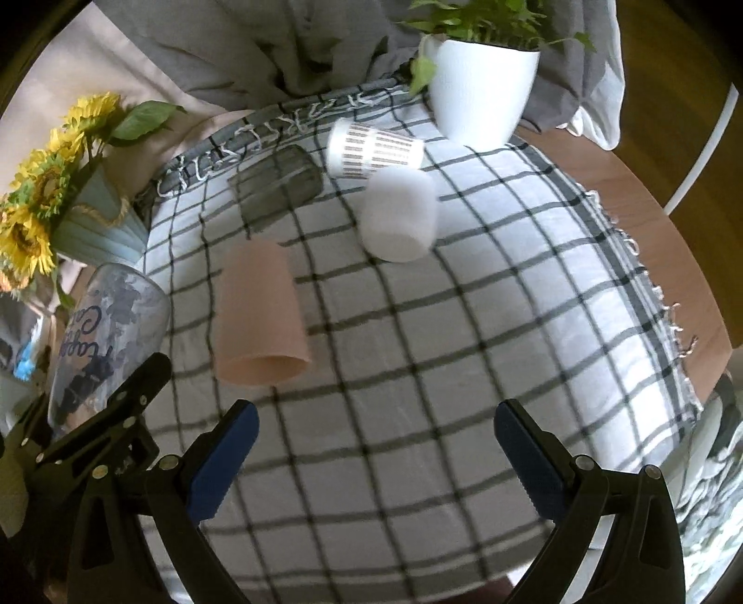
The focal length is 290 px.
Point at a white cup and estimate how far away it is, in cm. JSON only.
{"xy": [398, 221], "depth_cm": 20.9}
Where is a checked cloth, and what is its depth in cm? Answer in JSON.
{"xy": [375, 487], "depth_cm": 19.0}
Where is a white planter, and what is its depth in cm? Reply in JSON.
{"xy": [481, 87], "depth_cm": 21.9}
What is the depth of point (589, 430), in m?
0.178
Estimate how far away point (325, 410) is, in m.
0.217
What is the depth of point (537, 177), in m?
0.280
